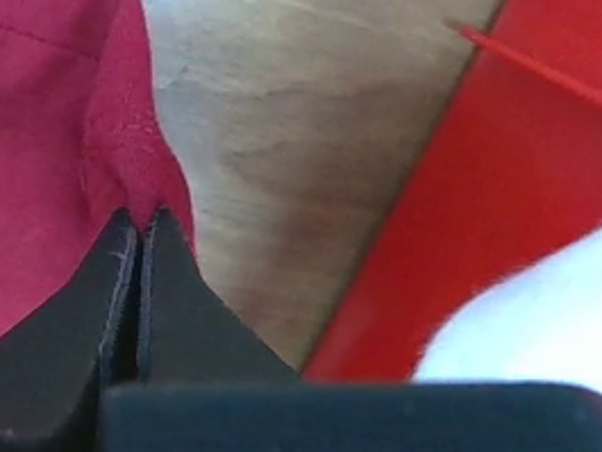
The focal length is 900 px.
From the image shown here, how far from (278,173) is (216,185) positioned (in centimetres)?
1.4

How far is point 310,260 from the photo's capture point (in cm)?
21.2

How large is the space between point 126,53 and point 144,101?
0.033 feet

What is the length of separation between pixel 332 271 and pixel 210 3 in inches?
2.96

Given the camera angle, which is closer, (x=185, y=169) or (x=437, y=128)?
(x=185, y=169)

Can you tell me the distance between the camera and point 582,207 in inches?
6.17

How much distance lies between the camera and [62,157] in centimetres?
17.1

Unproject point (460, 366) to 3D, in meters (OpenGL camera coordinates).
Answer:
(0.018, -0.016, -0.111)

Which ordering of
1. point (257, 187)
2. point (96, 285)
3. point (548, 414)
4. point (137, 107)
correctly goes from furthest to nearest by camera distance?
point (257, 187) > point (137, 107) > point (96, 285) > point (548, 414)

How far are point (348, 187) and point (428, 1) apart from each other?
4.5 cm

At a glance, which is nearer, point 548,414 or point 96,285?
point 548,414

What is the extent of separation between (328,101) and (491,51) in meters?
0.04

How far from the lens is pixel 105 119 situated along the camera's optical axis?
0.550ft

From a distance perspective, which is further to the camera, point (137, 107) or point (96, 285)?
point (137, 107)

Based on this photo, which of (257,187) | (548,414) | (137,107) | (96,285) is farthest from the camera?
(257,187)

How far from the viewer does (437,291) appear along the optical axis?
0.19 meters

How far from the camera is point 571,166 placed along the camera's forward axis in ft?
0.53

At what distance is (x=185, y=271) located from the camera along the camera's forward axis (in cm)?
11.5

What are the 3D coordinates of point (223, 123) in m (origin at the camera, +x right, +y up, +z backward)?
(-0.016, 0.021, -0.184)

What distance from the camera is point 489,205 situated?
0.588 feet

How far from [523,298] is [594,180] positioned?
0.05 metres

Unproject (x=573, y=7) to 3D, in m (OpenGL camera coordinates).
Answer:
(0.052, 0.042, -0.175)

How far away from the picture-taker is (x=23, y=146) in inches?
6.55
